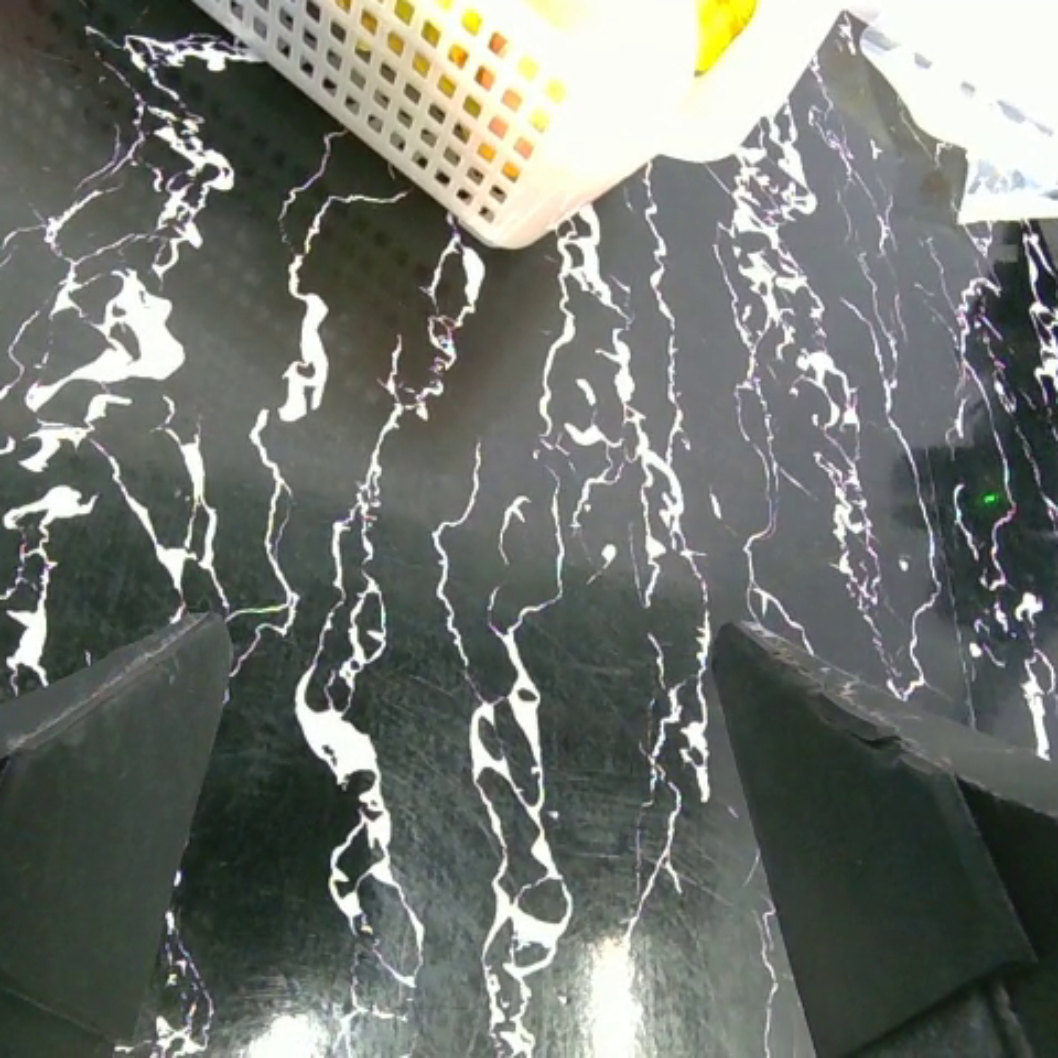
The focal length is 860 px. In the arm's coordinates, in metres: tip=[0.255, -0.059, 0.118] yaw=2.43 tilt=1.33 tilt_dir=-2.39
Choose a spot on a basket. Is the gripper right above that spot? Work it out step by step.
Basket: pixel (501, 133)
Where the gripper would land: (312, 761)
Error right in the image ≈ 0.029 m
Error up in the image ≈ 0.196 m
Image right, in the arm's axes = (cos(yaw), sin(yaw)) = (cos(2.43), sin(2.43)) = (-0.757, 0.653)
Image up, in the arm's axes = (-sin(yaw), cos(yaw)) = (-0.653, -0.757)
Move = error right * image right + error up * image up = 0.029 * (-0.757, 0.653) + 0.196 * (-0.653, -0.757) = (-0.150, -0.129) m
Target = tip + move = (0.255, -0.059) + (-0.150, -0.129) = (0.105, -0.188) m
Length of the move = sqrt((-0.150)^2 + (-0.129)^2) = 0.198 m
Lined up (within 0.02 m)? 0.198 >= 0.02, so no
